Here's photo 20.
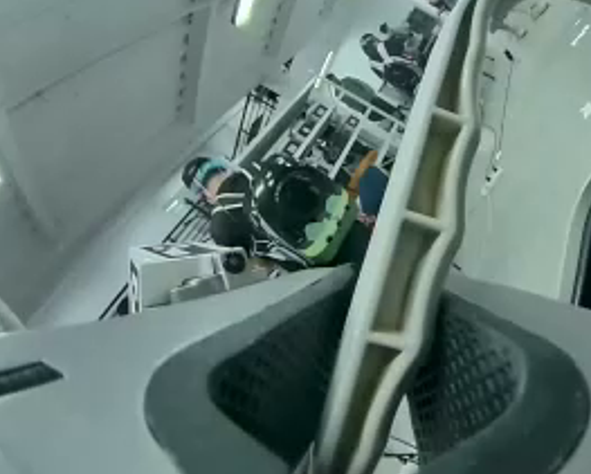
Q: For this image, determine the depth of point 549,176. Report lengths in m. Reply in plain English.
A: Its depth is about 1.46 meters.
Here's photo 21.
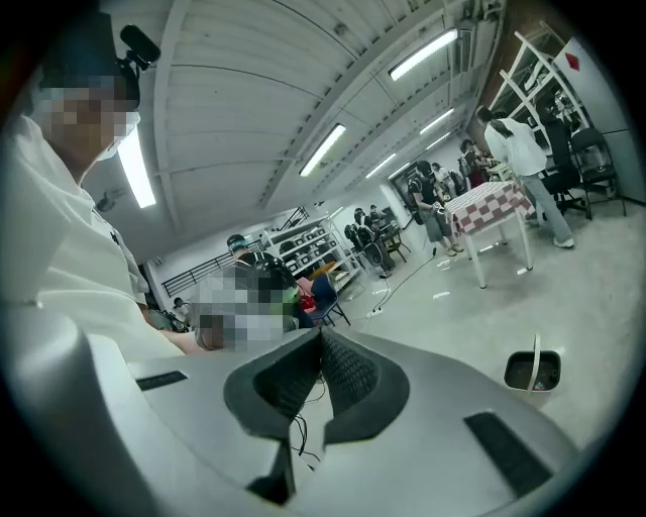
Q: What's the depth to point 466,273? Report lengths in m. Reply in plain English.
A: The camera is 1.39 meters from point 466,273.
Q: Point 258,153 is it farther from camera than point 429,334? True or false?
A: True
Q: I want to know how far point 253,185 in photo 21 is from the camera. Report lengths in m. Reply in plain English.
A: The camera is 2.73 meters from point 253,185 in photo 21.
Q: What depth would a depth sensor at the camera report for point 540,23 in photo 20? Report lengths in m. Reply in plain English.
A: I'd estimate 2.12 meters.
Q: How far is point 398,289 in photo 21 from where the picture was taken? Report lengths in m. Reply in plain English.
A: Roughly 2.16 meters from the viewpoint.
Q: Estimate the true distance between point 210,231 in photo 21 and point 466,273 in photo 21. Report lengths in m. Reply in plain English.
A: Somewhere around 4.34 meters.
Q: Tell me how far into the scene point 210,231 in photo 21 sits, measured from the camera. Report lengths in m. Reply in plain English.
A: 2.75 meters from the camera.
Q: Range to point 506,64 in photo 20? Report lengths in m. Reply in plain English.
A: It's about 2.62 meters away.
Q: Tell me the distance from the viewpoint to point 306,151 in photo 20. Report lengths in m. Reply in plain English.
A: Roughly 3.64 meters from the viewpoint.
